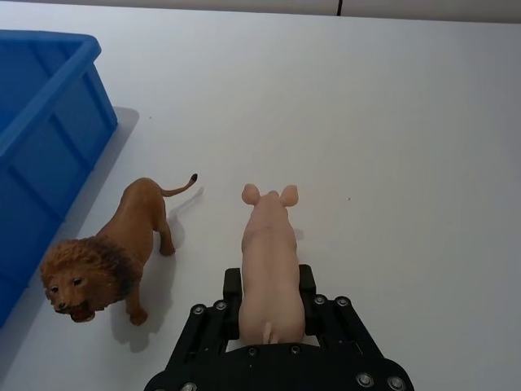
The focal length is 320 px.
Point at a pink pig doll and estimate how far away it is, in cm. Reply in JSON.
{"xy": [268, 245], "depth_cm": 15.7}
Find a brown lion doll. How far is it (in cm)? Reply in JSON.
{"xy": [115, 253], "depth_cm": 13.9}
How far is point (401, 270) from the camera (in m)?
0.195
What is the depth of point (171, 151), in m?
0.259
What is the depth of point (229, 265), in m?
0.199
